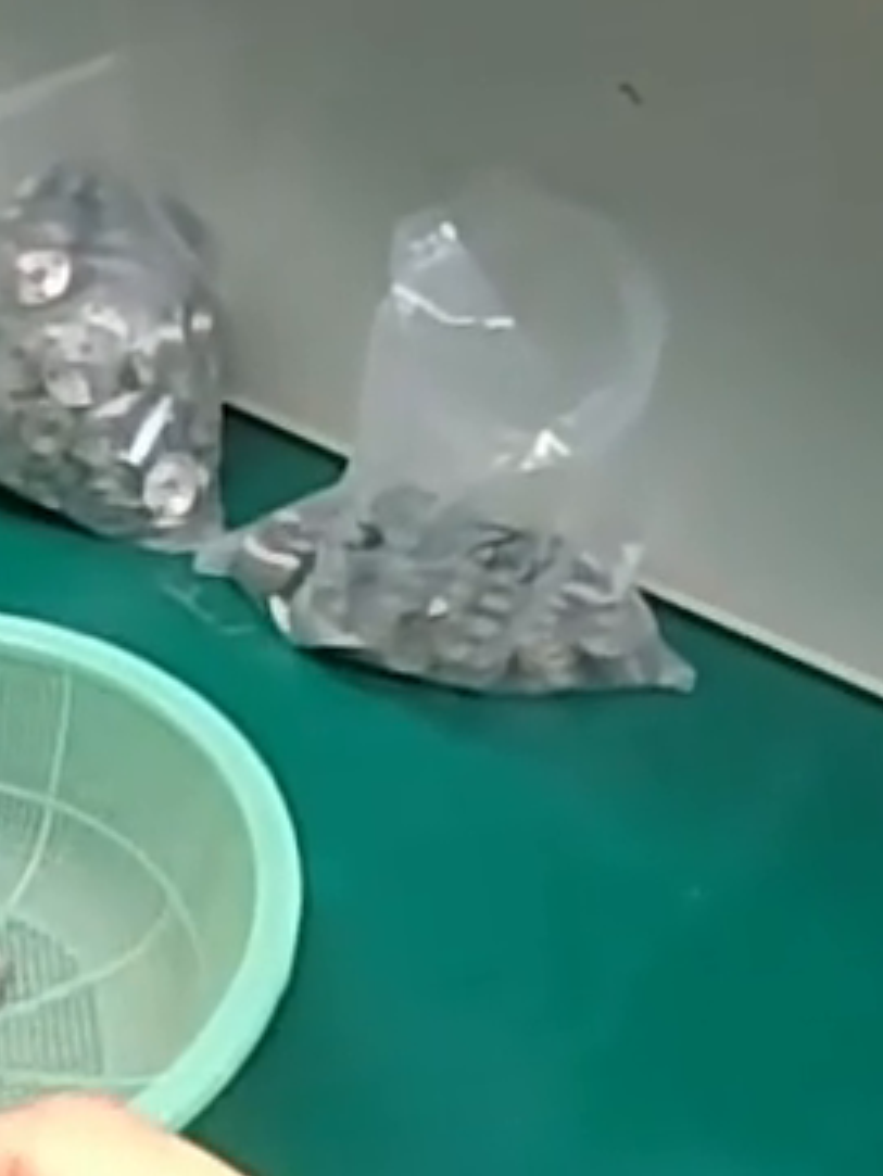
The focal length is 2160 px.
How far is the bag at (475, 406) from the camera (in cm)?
62.5
